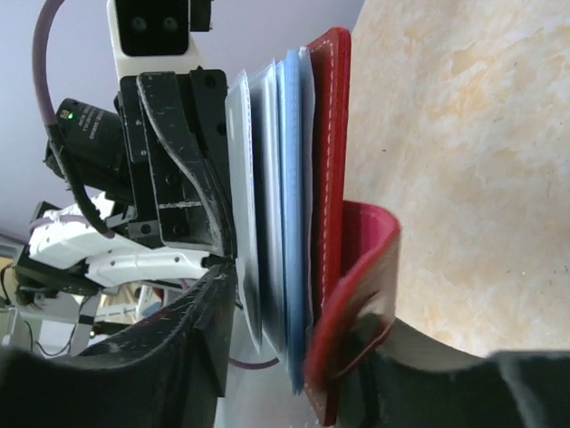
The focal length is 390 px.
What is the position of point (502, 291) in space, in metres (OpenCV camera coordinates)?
(0.152, 0.054, 0.271)

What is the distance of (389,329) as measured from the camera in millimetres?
85

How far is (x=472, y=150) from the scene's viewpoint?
33.1 cm

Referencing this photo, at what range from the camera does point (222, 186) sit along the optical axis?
194mm

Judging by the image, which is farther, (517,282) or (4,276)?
(4,276)

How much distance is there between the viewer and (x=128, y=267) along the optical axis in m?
0.508

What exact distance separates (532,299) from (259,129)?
232mm

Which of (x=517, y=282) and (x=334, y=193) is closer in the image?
(x=334, y=193)

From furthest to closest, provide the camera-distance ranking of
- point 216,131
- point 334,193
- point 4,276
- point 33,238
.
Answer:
point 4,276 > point 33,238 > point 216,131 > point 334,193

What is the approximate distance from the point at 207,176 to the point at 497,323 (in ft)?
0.721

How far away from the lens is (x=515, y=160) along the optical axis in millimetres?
287

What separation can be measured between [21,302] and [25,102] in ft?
1.155

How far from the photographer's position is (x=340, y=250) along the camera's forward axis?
0.317ft

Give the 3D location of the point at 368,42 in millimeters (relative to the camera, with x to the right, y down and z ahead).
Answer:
(125, -256, 584)

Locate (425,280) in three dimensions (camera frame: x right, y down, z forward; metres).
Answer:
(0.125, 0.059, 0.346)

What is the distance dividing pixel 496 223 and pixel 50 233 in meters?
0.467

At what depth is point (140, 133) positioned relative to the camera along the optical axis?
0.229 metres

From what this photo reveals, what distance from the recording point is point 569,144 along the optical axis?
0.822ft

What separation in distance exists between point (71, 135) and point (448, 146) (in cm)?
31.4

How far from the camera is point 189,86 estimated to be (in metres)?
0.226

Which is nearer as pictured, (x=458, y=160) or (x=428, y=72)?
(x=458, y=160)

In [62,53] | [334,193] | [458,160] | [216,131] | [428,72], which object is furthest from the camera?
[62,53]

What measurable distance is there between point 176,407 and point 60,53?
714 mm
